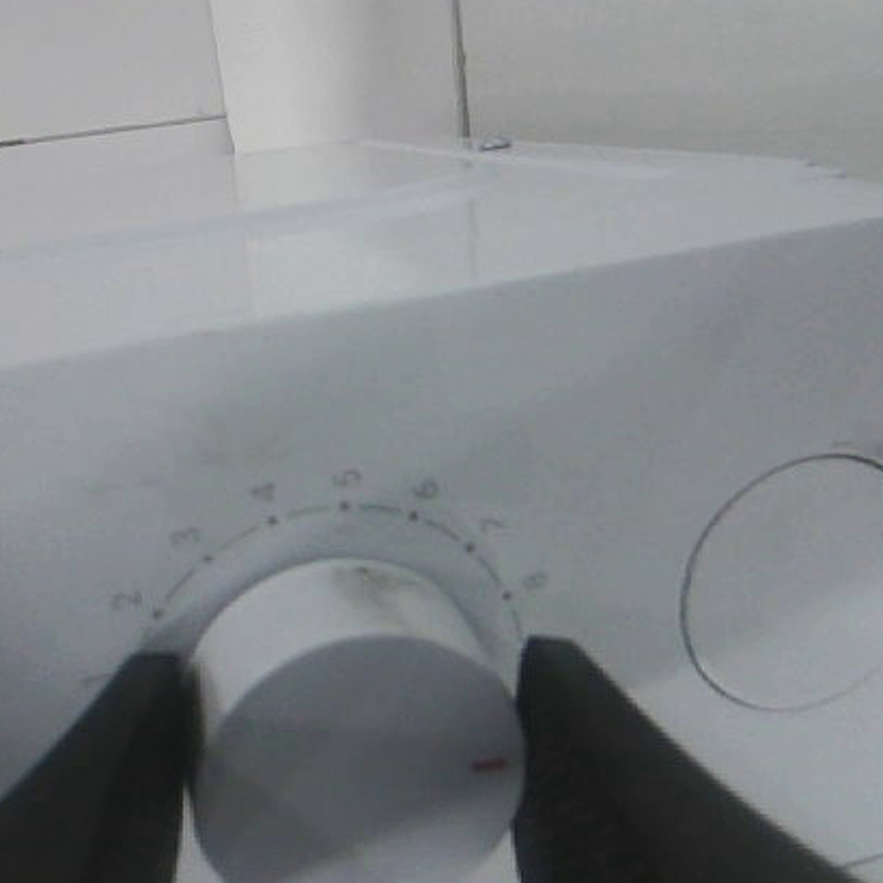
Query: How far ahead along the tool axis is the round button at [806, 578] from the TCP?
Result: Approx. 19 millimeters.
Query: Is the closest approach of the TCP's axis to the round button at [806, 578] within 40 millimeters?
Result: No.
